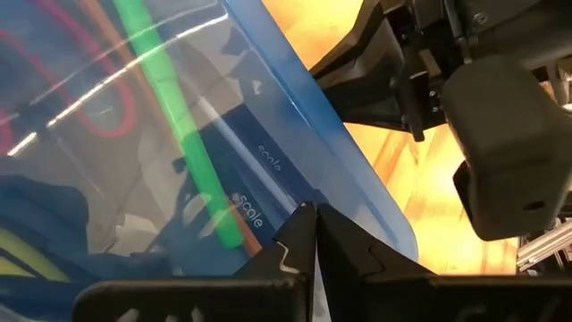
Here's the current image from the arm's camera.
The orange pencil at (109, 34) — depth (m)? 0.119
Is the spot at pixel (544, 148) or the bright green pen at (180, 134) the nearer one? spot at pixel (544, 148)
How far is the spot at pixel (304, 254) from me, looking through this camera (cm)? 6.6
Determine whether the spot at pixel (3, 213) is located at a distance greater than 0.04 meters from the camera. Yes
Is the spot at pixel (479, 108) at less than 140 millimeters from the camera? Yes
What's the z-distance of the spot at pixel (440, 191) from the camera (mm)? 331
